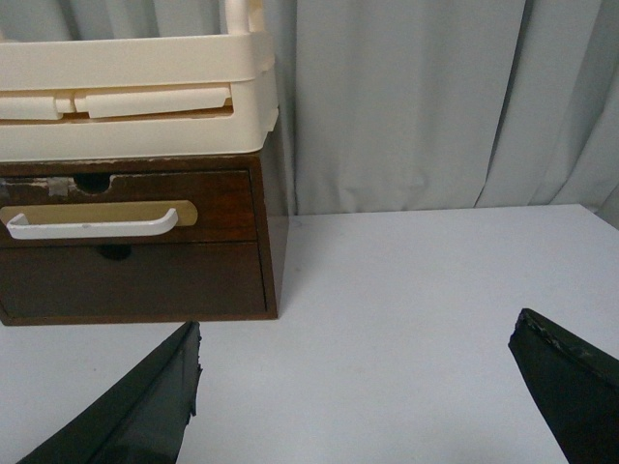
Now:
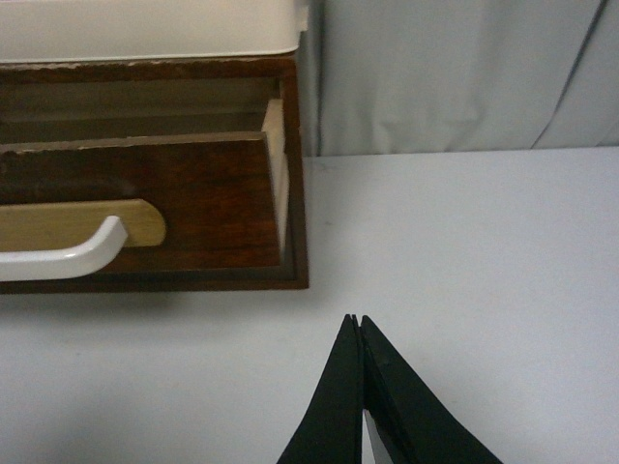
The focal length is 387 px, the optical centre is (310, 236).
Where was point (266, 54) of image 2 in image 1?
[240, 153]
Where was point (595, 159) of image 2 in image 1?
[524, 216]
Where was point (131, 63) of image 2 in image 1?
[151, 159]
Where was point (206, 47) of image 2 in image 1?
[200, 149]
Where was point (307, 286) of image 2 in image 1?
[275, 318]
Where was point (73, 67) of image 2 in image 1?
[112, 162]
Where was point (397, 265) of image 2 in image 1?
[349, 302]
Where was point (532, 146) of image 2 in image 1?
[474, 205]
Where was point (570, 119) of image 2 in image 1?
[499, 184]
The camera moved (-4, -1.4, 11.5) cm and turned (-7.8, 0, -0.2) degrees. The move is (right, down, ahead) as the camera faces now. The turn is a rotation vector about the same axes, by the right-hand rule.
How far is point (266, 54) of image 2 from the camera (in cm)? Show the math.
In image 1: (240, 153)
Lens distortion: small
Corrected for the turn = (240, 153) rotated by (7.8, 0, 0.2) degrees = (238, 96)
Disparity in y = 96 − 54 = 42 px
Pixels from centre = 96 − 236 = -140 px
Depth = (focal length × move down − pixels from centre × move ahead) / disparity = (387 × (-1.4) − (-140) × 11.5) / 42 = (-541.8 − (-1610)) / 42 = 1068.2 / 42 = 25.4 cm
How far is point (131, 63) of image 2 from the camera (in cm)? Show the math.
In image 1: (151, 159)
Lens distortion: small
Corrected for the turn = (151, 159) rotated by (7.8, 0, 0.2) degrees = (145, 102)
Disparity in y = 102 − 63 = 39 px
Pixels from centre = 102 − 236 = -134 px
Depth = (focal length × move down − pixels from centre × move ahead) / disparity = (387 × (-1.4) − (-134) × 11.5) / 39 = (-541.8 − (-1541)) / 39 = 999.2 / 39 = 25.6 cm
